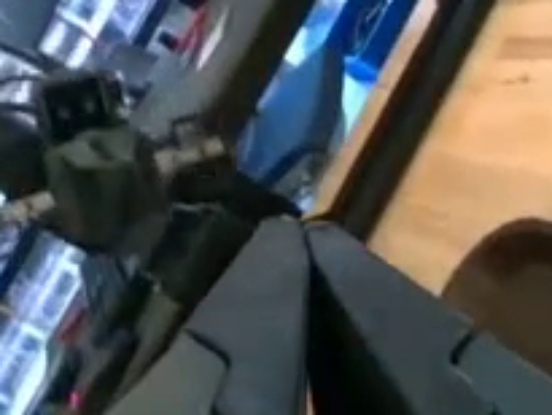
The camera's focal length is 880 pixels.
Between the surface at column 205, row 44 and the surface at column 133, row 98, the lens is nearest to the surface at column 205, row 44.
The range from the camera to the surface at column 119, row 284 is 112 centimeters.
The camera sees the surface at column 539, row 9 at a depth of 71 centimeters.
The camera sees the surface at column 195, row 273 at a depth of 75 centimeters.
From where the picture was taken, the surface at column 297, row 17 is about 99 centimeters away.
